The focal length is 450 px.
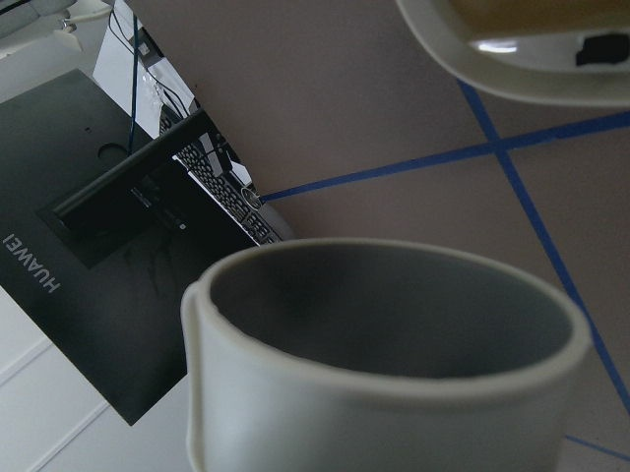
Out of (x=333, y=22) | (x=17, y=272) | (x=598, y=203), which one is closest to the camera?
(x=598, y=203)

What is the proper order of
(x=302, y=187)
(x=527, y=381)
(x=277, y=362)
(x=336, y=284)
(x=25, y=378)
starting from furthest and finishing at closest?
(x=25, y=378)
(x=302, y=187)
(x=336, y=284)
(x=527, y=381)
(x=277, y=362)

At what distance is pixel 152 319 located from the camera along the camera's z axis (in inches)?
26.55

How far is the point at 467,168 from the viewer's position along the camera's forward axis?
1.241 ft

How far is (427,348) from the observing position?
14.4 centimetres

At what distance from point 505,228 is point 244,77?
0.325 m

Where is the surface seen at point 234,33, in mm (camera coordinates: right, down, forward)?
(-85, -210, 476)

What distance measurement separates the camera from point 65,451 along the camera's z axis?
2.180m

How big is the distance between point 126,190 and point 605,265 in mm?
615

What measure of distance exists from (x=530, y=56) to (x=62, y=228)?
25.51 inches

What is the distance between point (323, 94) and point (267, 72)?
79 mm

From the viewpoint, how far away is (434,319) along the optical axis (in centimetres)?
14.6

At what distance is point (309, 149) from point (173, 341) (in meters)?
0.362

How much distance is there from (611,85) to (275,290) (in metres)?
0.242

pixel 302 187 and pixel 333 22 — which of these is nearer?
pixel 333 22

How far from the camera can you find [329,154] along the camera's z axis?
19.87 inches

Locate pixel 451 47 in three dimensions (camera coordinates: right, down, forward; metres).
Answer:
(0.094, -0.130, 0.315)

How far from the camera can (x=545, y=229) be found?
1.191 ft

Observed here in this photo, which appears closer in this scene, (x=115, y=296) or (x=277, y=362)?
(x=277, y=362)

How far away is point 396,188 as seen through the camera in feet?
1.517

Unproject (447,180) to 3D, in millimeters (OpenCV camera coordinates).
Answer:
(117, -48, 404)

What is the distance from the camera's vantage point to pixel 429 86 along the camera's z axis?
0.349 m

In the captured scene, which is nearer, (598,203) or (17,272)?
(598,203)
